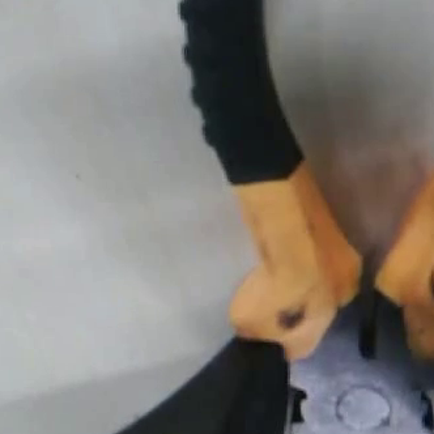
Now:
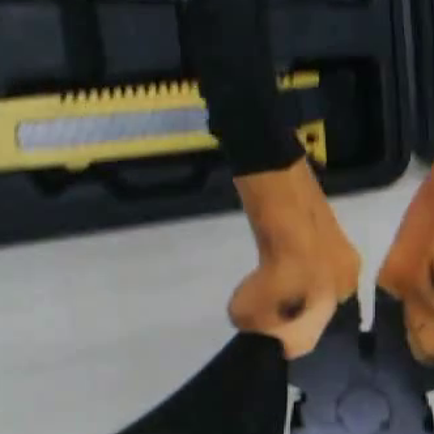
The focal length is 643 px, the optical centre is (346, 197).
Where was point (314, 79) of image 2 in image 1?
out of view
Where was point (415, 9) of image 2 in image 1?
out of view
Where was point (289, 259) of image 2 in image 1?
moved
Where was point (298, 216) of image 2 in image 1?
moved
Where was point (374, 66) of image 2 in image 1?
out of view
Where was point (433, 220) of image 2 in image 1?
moved
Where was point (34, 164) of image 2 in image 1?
out of view
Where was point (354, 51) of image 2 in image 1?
out of view
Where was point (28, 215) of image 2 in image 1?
out of view
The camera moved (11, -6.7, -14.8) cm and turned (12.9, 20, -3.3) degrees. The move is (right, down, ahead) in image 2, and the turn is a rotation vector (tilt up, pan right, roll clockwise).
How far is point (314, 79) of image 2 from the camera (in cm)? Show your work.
Match in image 1: out of view, so can't triangulate
Depth by eye ≈ 25.8 cm
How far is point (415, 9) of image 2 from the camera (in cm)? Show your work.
Match in image 1: out of view, so can't triangulate
Depth by eye ≈ 25.8 cm
